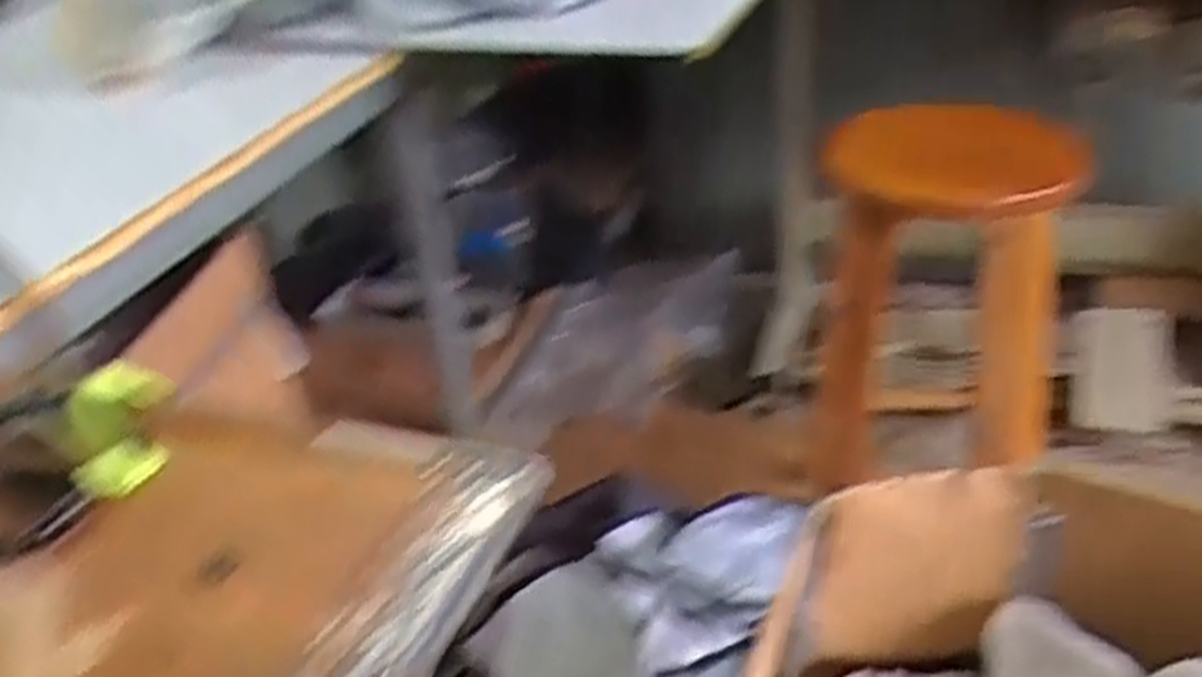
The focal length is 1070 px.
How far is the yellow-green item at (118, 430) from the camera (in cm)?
50.1
